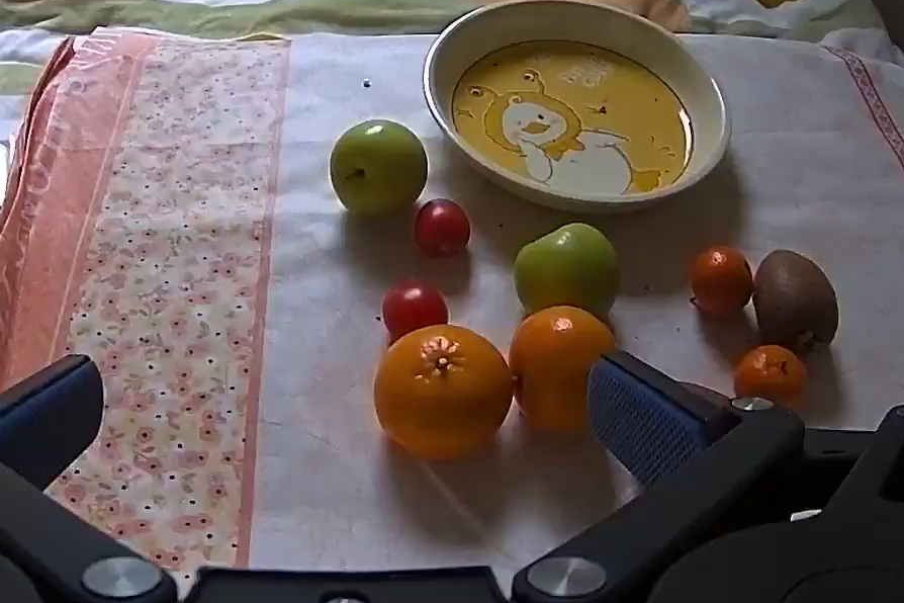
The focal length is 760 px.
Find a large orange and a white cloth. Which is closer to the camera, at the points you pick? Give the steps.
Large orange: at (443, 389), depth: about 30.6 cm
White cloth: at (813, 178), depth: about 43.6 cm
Compare the depths: 30.6 < 43.6
Answer: large orange
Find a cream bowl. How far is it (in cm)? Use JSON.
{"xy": [493, 27], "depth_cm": 51.6}
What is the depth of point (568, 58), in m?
0.514
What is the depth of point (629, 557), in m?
0.063
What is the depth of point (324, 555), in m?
0.301
